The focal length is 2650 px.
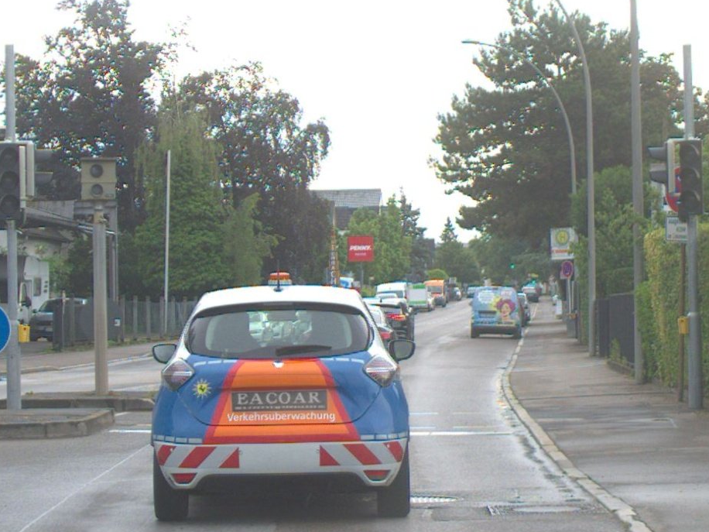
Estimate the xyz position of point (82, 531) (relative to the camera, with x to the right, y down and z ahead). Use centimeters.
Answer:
(-168, 163, 1629)

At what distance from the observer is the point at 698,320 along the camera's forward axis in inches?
1371

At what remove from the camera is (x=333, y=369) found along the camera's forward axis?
54.6 ft

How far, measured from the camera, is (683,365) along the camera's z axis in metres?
38.2

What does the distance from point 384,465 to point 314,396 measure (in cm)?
61

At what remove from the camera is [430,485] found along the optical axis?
64.4ft

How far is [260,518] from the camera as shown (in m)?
16.8

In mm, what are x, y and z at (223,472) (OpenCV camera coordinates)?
(-818, 1285, 16554)

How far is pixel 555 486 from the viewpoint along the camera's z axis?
64.4 feet

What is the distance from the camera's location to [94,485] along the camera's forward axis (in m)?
19.6

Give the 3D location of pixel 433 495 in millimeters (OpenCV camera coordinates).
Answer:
(563, 1632, 19041)

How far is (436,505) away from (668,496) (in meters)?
1.60

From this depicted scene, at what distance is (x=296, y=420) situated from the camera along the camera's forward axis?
16.6 metres

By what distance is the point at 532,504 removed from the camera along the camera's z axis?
59.9ft

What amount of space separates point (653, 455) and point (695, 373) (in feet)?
45.1

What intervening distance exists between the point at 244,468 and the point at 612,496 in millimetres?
3298
